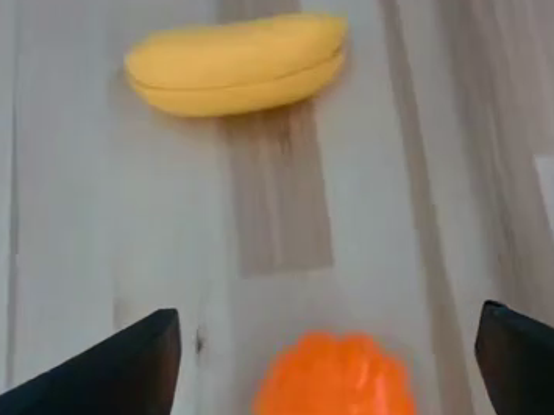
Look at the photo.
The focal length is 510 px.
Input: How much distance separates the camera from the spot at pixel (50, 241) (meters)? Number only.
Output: 0.209
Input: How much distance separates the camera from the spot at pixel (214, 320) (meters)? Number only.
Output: 0.195
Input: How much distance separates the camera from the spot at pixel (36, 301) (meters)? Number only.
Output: 0.202
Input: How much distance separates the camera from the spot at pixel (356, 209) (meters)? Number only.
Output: 0.205
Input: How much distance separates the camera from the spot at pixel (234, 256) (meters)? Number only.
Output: 0.202
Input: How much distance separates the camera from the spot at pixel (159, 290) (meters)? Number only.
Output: 0.200
